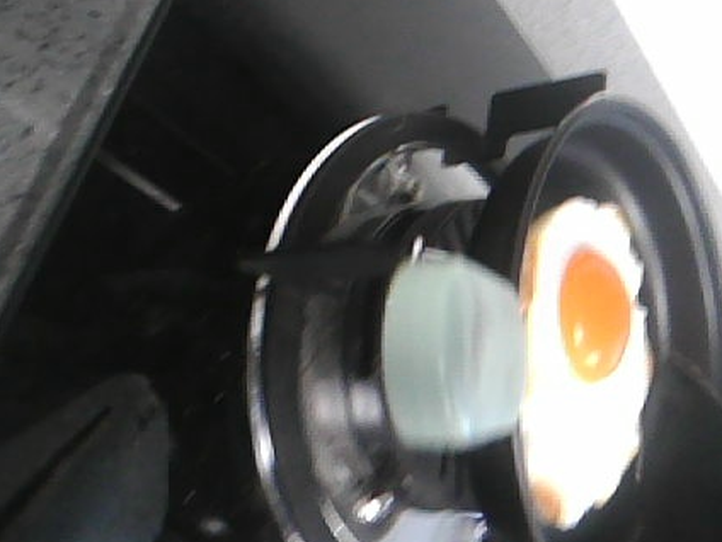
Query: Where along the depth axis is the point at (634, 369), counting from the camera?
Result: 28.9 cm
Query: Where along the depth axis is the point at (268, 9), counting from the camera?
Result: 27.2 cm
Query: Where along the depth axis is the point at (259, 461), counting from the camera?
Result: 24.5 cm
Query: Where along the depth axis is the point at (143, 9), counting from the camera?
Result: 23.7 cm
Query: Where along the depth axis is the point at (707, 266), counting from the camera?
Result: 32.3 cm
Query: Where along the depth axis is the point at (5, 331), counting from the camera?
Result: 20.1 cm
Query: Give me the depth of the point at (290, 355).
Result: 24.9 cm
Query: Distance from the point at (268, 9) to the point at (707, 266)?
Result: 19.3 cm
